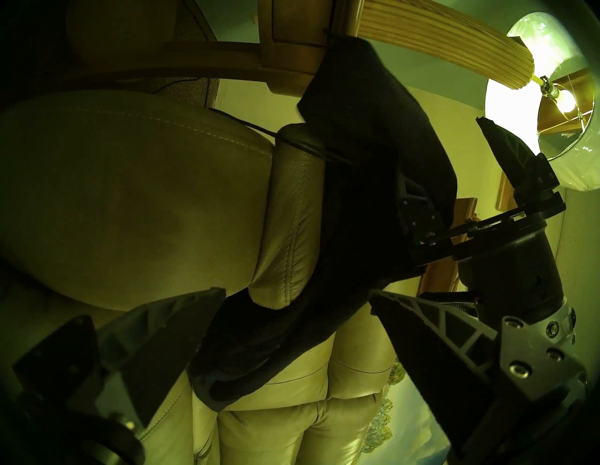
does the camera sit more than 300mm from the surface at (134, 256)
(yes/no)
no

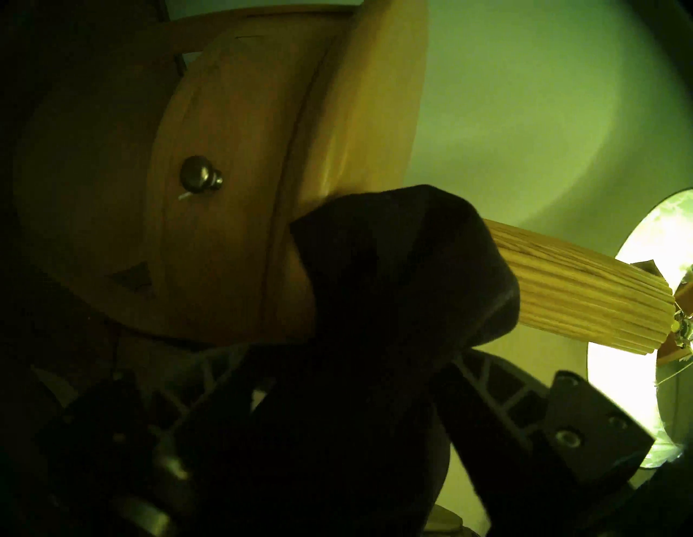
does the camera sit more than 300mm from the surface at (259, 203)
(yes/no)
no

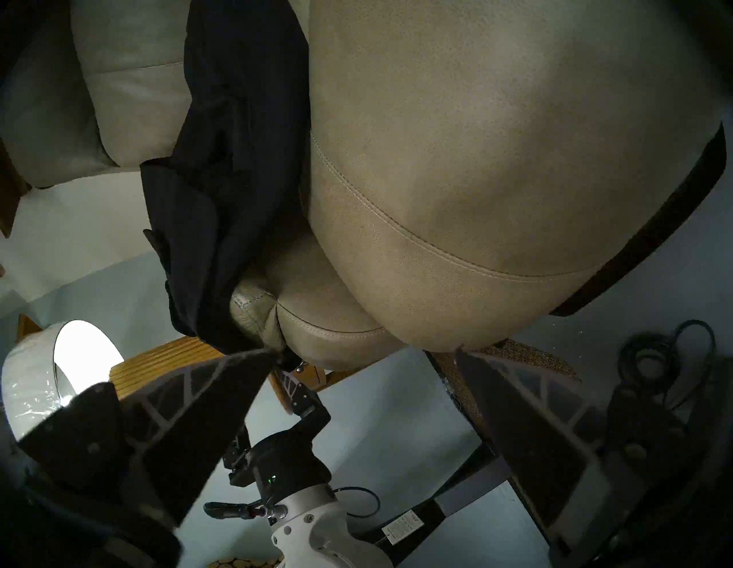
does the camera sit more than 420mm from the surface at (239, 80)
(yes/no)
no

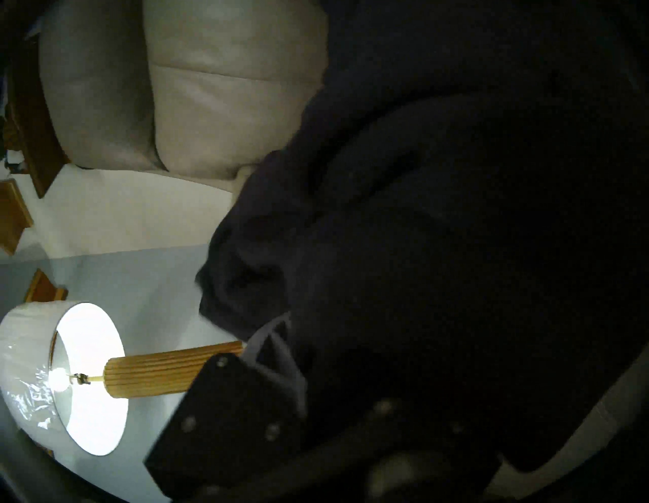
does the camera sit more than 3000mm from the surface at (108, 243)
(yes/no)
no

